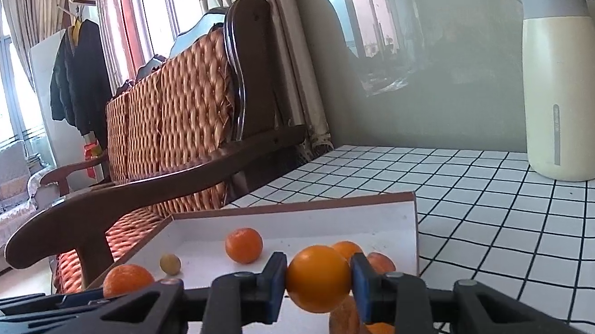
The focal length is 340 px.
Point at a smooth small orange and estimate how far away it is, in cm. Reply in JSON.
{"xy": [318, 280], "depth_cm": 12.4}
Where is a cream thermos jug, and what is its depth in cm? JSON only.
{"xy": [564, 65], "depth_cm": 31.5}
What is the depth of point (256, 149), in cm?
68.2
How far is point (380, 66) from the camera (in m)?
0.666
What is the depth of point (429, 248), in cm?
32.6
